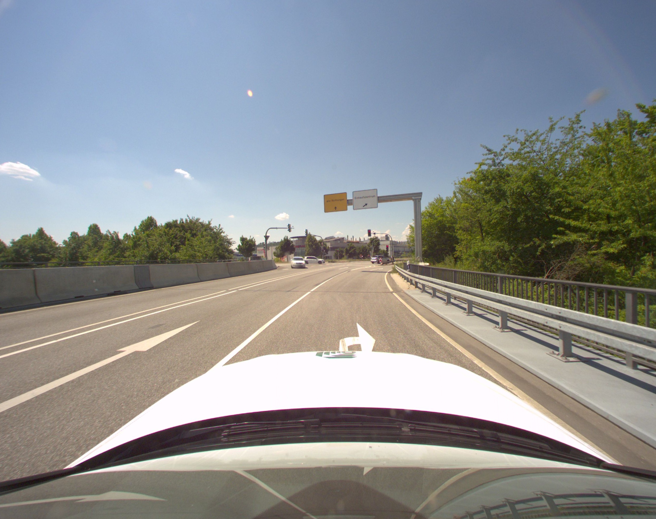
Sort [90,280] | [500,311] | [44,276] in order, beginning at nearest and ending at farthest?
[500,311] < [44,276] < [90,280]

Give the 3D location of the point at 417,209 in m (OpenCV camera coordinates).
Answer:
(8.66, -4.81, 24.96)

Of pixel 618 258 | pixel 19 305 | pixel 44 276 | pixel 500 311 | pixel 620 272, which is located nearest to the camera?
pixel 500 311

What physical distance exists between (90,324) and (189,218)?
30307mm

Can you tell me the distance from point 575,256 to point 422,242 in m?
14.0

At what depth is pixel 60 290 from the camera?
8.62 meters

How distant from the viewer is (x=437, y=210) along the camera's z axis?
26.1 meters

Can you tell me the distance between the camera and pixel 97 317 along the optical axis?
633 cm

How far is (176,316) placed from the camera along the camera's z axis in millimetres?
6517

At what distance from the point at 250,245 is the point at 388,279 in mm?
60713

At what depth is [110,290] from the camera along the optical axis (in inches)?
404

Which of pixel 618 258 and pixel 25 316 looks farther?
pixel 618 258

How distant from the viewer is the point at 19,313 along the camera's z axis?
23.0 ft

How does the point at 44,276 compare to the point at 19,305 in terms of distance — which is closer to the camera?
the point at 19,305

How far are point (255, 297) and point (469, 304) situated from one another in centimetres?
743

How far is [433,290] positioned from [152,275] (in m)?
13.6

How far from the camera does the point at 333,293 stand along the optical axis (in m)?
10.8

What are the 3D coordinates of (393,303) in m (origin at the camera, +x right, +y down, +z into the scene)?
(2.08, 1.53, 8.42)

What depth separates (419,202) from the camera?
24.9m

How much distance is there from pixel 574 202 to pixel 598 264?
3.31 m

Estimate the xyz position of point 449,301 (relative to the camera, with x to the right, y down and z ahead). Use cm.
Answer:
(355, 129, 743)

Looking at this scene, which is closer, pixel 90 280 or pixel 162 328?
pixel 162 328

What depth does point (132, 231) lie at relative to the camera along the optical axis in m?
38.8
